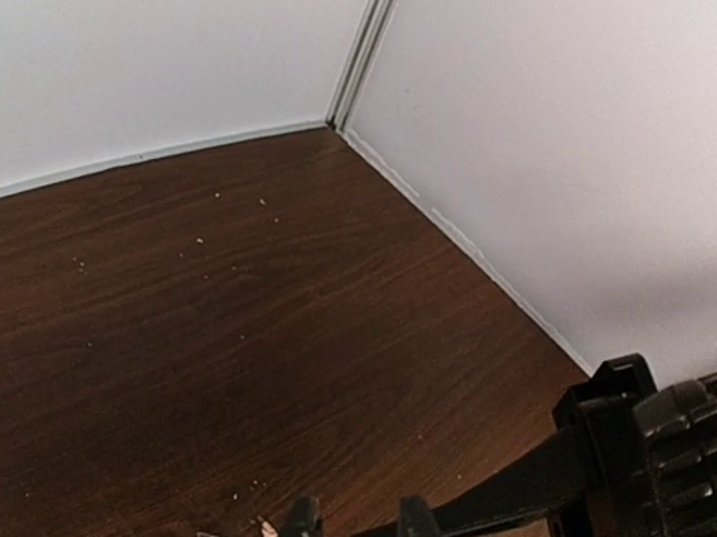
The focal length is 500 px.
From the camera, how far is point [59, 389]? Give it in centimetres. It's roughly 37.8 cm from the lens.
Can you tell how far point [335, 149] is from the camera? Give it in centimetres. It's 78.5 cm away.
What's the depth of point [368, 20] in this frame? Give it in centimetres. It's roughly 73.9 cm from the lens.
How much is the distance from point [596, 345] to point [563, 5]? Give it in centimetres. Straight line: 45.5 cm.
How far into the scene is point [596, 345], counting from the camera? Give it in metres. Maybe 0.647 m.
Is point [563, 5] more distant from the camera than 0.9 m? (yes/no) No.
